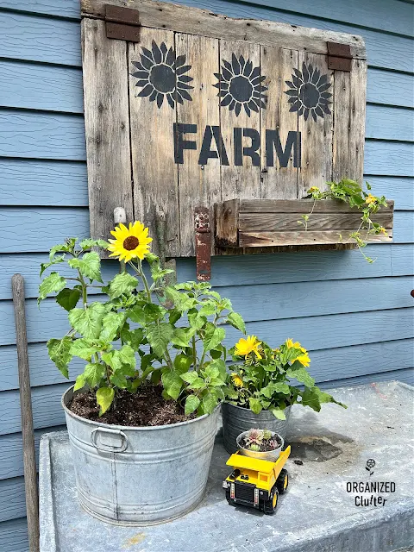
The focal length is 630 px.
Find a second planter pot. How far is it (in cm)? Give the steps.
Pixel: (248, 422)
Edge pixels: (222, 426), (288, 419)
Apparent size = sqrt((288 - 222)^2 + (426 - 419)^2) = 66 px
True size ≈ 19.1 cm
Distance from the camera = focal length * true size / apparent size = 630 * 19.1 / 66 = 182.3 cm
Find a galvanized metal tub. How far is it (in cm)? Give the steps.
Pixel: (140, 467)
Edge pixels: (74, 465), (207, 468)
Apparent size = sqrt((207 - 74)^2 + (468 - 465)^2) = 133 px
True size ≈ 32.1 cm
Distance from the camera = focal length * true size / apparent size = 630 * 32.1 / 133 = 152.1 cm
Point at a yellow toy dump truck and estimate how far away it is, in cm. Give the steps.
Pixel: (256, 481)
Edge pixels: (224, 488), (287, 474)
Apparent size = sqrt((287 - 224)^2 + (488 - 474)^2) = 65 px
True size ≈ 16.3 cm
Distance from the camera = focal length * true size / apparent size = 630 * 16.3 / 65 = 158.0 cm
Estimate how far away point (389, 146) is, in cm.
245.5
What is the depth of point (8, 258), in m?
1.890
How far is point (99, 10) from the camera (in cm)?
188.6
